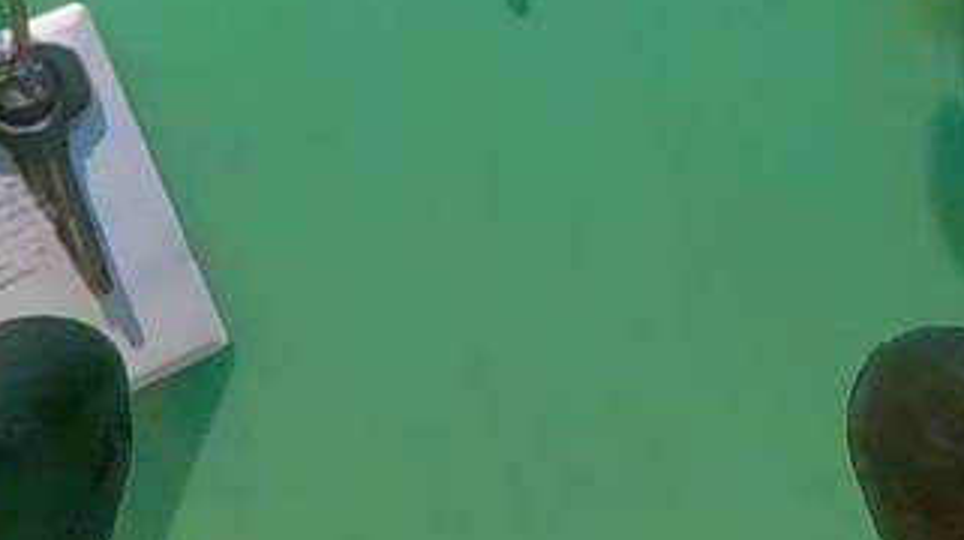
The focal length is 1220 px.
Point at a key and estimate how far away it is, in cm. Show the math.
Location: (19, 106)
Endpoints: (12, 67), (84, 284)
Size in the image = √((84 − 12)² + (284 − 67)²) = 229 px
Physical size ≈ 4.6 cm
Distance = focal length × physical size ÷ size in the image = 1220 × 4.6 ÷ 229 = 24.5 cm
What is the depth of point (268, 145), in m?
0.25
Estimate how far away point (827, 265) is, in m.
0.27
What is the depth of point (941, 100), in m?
0.26
